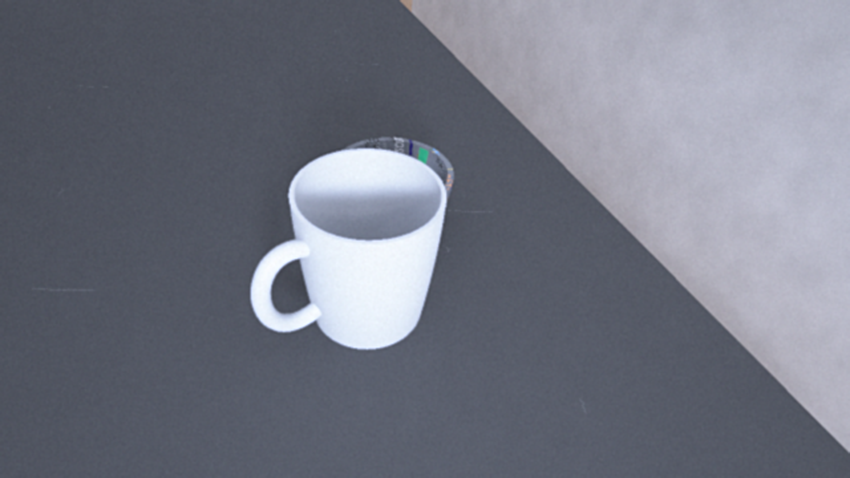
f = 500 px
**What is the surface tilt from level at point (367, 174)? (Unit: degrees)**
88°

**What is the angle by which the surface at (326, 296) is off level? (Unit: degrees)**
85°

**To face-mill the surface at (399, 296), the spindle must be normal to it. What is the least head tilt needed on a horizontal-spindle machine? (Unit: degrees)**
4°

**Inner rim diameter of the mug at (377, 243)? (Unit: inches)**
3.2in

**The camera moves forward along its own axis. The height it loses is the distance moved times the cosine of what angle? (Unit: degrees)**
48°

